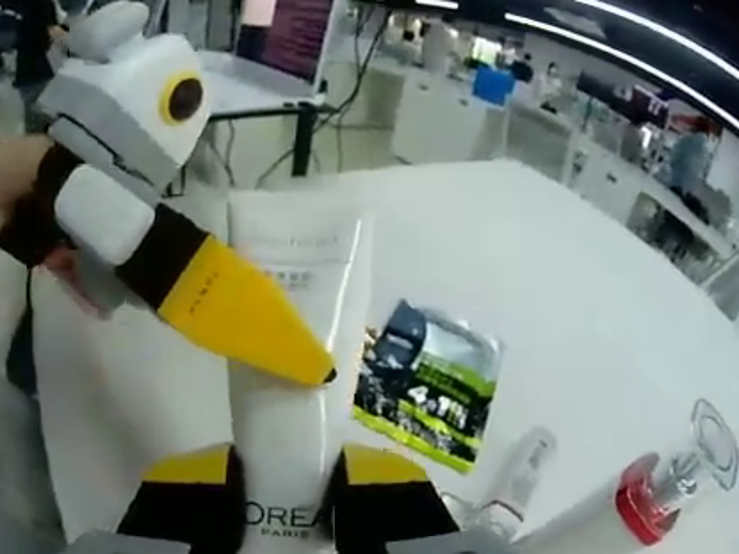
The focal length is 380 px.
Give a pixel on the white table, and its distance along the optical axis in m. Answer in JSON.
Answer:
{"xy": [583, 334], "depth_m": 0.420}

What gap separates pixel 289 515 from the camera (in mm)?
88

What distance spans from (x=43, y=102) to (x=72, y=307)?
0.239 meters

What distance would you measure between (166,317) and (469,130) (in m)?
2.714

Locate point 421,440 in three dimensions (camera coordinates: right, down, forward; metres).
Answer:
(0.042, 0.119, 0.258)

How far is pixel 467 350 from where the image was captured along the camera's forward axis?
347mm

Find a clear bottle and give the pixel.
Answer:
[511,480]

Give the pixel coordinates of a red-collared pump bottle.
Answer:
(618, 515)

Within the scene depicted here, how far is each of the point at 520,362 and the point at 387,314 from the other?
14.6cm

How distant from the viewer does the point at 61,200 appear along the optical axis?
87mm

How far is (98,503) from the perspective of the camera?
15.4 cm

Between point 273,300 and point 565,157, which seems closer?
point 273,300

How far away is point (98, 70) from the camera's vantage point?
10.9 centimetres

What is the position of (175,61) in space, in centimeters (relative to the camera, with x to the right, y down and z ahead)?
(-8.1, -9.8, 13.1)

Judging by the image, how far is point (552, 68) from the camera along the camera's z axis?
3.998 m

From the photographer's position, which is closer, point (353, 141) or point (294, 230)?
point (294, 230)

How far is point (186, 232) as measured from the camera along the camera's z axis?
98 mm

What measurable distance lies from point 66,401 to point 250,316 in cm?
22.3

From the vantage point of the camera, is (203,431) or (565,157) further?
(565,157)

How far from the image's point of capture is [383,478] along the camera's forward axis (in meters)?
0.087

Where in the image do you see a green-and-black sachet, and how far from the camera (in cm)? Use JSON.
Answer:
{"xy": [426, 364], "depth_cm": 32.1}

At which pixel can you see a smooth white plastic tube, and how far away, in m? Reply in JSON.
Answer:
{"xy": [285, 392], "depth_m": 0.105}
